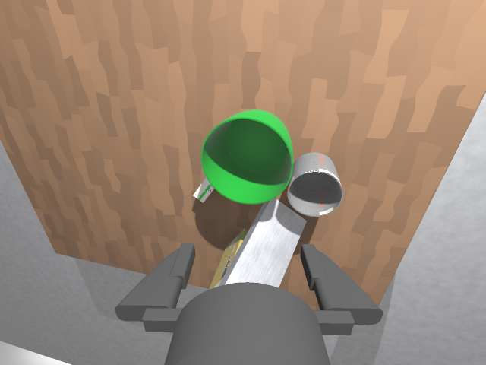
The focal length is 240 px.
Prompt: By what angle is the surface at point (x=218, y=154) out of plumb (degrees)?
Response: approximately 7 degrees

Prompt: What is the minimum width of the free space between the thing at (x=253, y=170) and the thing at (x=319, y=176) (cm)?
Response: approximately 0.5 cm

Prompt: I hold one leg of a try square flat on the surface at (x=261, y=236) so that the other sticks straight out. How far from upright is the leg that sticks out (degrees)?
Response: approximately 59 degrees

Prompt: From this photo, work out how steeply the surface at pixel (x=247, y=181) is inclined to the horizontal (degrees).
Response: approximately 83 degrees

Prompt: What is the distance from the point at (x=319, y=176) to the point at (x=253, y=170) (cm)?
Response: approximately 10.0 cm

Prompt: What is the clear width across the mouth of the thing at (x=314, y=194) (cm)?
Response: approximately 6.4 cm

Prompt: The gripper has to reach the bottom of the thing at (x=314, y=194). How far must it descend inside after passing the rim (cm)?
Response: approximately 6.3 cm

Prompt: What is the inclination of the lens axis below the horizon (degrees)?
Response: approximately 59 degrees

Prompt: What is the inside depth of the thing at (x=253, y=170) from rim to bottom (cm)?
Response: approximately 7.6 cm

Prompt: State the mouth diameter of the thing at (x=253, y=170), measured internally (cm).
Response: approximately 10.9 cm

